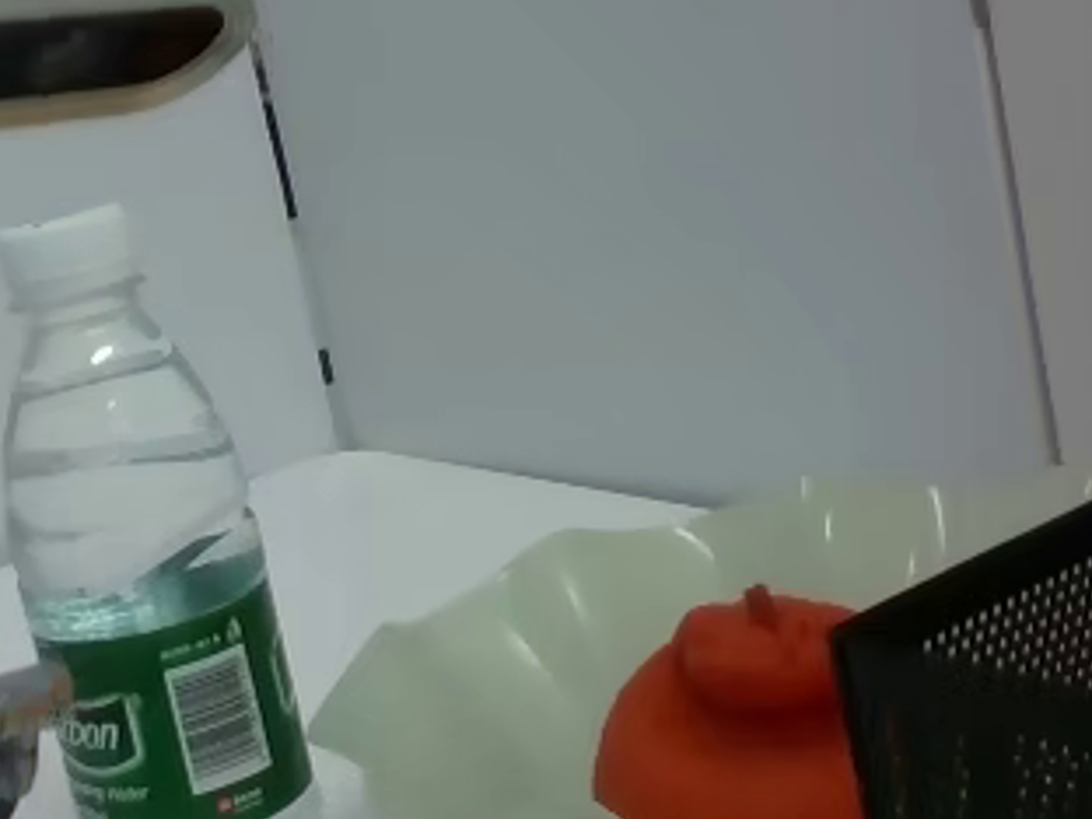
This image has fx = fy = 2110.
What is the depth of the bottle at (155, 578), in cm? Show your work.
Actual size: about 5.8 cm
Opposite edges: (26, 611), (260, 553)
Apparent size = sqrt((260 - 26)^2 + (611 - 553)^2) = 241 px
Distance = focal length * actual size / apparent size = 2110 * 5.8 / 241 = 50.8 cm
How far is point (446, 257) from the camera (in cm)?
88.3
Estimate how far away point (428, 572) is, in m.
0.78
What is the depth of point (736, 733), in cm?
44.2
